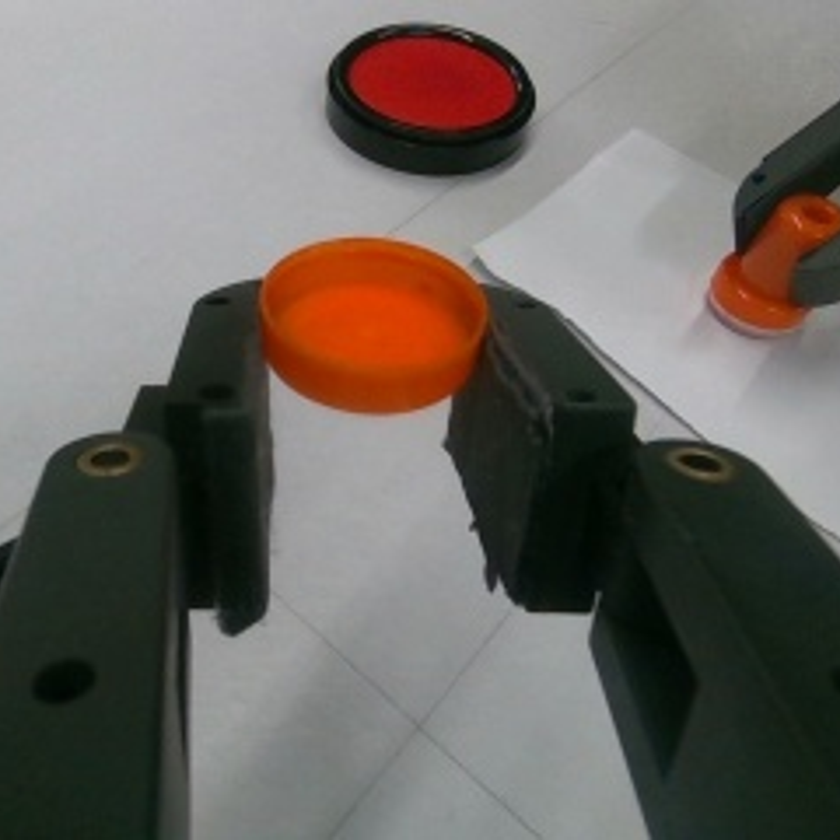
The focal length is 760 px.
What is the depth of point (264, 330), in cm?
10.4
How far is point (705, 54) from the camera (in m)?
0.293
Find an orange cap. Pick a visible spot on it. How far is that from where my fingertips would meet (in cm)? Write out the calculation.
Where the fingertips would meet: pixel (345, 387), depth ≈ 10.8 cm
Orange cap: pixel (750, 306), depth ≈ 20.1 cm
Forward = object depth - fingertip depth = 20.1 - 10.8 = 9.3 cm
Right of the fingertips ≈ 11.2 cm
Down from the fingertips ≈ -2.6 cm
Straight-line distance = sqrt(forward^2 + right^2 + down^2) = sqrt(9.3^2 + 11.2^2 + (-2.6)^2) = 14.8 cm
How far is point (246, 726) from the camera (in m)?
0.144
